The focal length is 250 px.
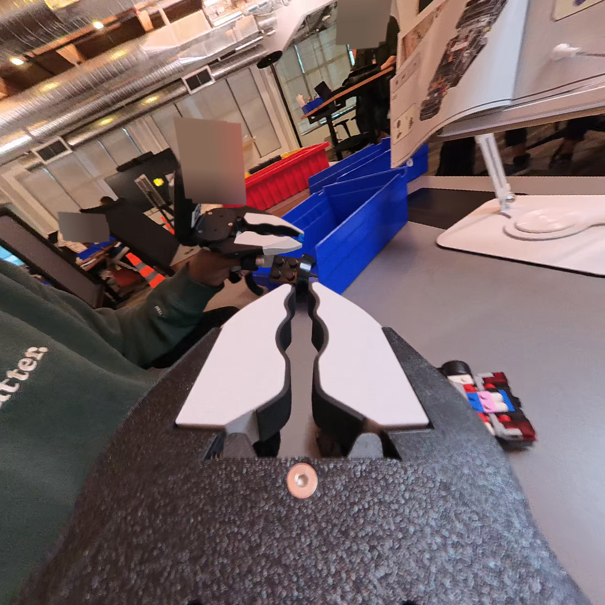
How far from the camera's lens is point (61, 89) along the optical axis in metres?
3.925

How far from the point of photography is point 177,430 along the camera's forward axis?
62 mm

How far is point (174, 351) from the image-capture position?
0.450 m

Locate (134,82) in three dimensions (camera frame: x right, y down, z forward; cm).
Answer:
(-298.7, -390.3, 450.1)

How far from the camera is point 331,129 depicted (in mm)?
3581

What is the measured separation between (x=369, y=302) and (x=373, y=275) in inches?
2.74

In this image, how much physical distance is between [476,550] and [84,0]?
408.0 cm

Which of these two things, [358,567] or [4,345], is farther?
[4,345]

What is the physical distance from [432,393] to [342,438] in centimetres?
2.8

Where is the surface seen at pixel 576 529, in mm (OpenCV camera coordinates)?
(152, 126, 140)

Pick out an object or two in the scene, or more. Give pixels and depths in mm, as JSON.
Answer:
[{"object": "open instruction booklet", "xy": [458, 65], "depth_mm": 263}]

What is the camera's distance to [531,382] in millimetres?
205

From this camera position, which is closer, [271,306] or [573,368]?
[271,306]

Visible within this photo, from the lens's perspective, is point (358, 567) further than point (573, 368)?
No

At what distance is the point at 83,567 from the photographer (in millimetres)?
39

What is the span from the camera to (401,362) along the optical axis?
81mm

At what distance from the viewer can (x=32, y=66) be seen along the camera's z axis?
3.753 metres

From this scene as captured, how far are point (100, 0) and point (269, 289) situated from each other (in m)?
3.810
